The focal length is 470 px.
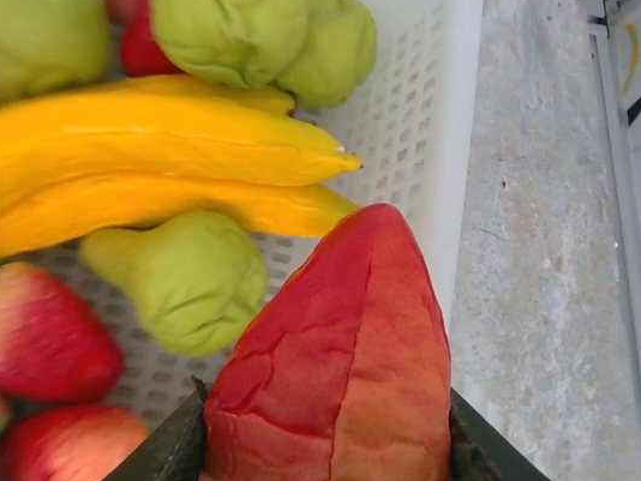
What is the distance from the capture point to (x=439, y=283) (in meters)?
0.18

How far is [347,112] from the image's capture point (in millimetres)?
268

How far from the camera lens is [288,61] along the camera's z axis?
0.20 m

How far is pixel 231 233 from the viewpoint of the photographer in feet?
0.67

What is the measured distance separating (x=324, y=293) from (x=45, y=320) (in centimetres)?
16.1

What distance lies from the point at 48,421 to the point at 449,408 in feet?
0.58

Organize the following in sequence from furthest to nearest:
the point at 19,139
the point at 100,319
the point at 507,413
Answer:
1. the point at 507,413
2. the point at 100,319
3. the point at 19,139

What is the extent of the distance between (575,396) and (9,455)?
315 mm

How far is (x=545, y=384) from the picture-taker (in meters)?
0.30

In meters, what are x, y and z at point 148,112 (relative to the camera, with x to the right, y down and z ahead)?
(-0.072, -0.053, 0.193)

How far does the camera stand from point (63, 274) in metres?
0.24

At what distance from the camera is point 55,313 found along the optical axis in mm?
196

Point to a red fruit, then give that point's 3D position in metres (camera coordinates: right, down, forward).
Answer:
(337, 343), at (0.003, 0.017, 0.078)

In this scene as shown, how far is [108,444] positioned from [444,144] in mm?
181

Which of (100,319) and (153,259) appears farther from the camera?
(100,319)

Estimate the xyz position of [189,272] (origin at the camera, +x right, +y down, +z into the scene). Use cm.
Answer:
(-5.4, 1.3, 19.3)

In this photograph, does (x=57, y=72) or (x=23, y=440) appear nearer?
(x=23, y=440)

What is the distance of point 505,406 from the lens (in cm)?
29.2
